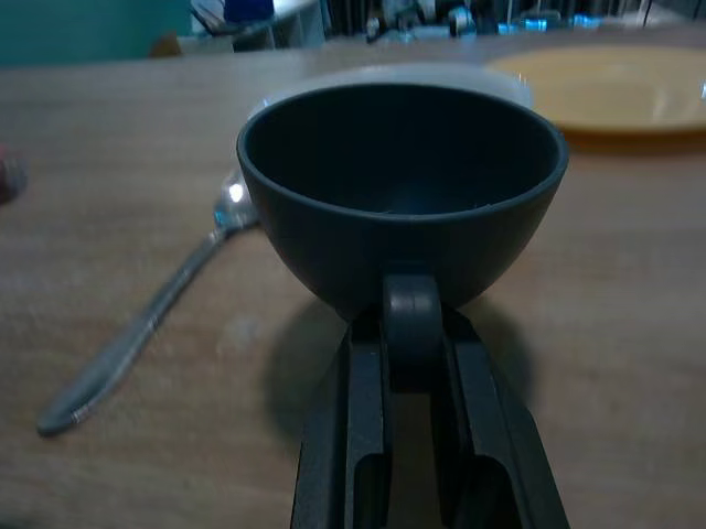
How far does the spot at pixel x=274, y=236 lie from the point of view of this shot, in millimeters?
Looking through the camera, the spot at pixel x=274, y=236 is about 119 millimeters away.
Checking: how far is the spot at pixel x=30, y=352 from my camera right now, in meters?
From where the picture was taken, the spot at pixel x=30, y=352 is about 0.185 meters away.
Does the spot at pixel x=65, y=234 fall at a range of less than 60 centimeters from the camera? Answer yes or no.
Yes
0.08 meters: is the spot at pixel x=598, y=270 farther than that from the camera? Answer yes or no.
Yes
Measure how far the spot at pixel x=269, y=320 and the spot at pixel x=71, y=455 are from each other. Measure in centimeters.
The distance separating the spot at pixel x=269, y=320 and the spot at pixel x=71, y=455 is roughly 8.0 centimeters.
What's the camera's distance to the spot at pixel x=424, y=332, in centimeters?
In camera coordinates, the spot at pixel x=424, y=332 has a depth of 8.1 centimeters.
